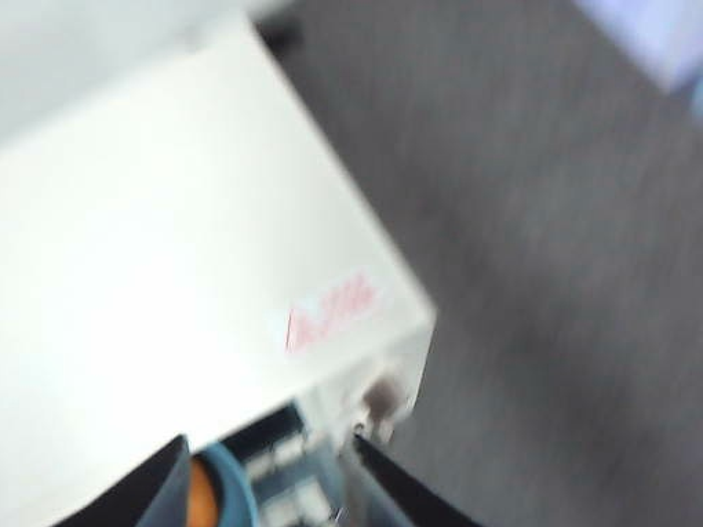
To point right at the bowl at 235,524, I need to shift 2cm left and 16cm down.
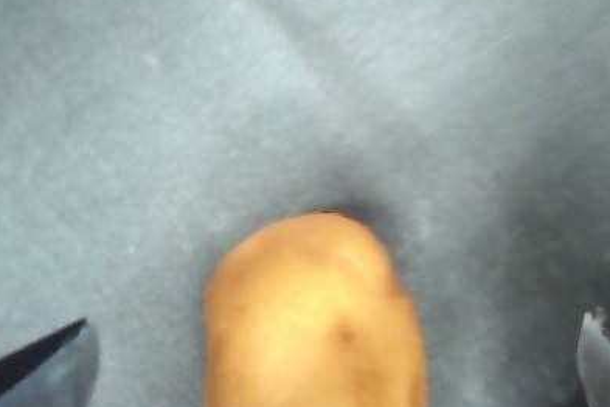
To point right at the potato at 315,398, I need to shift 1cm left and 3cm down.
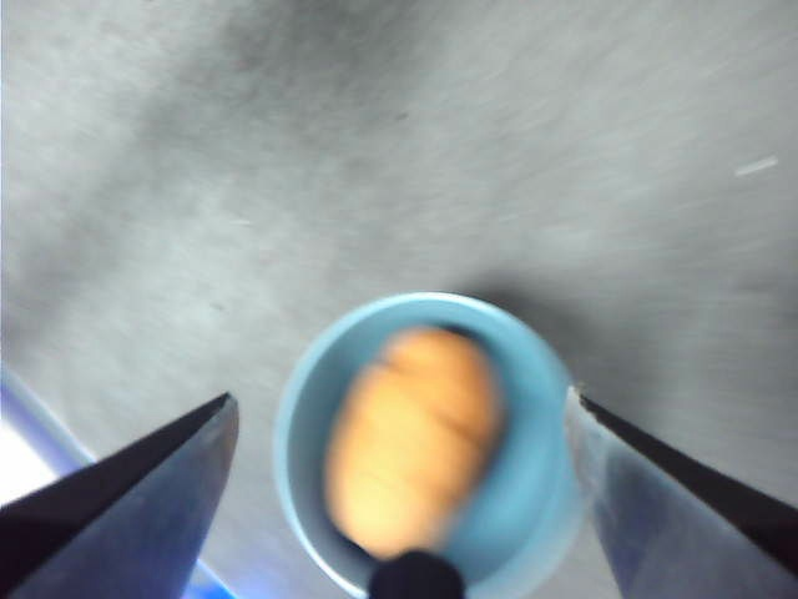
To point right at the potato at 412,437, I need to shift 0cm right and 6cm down.
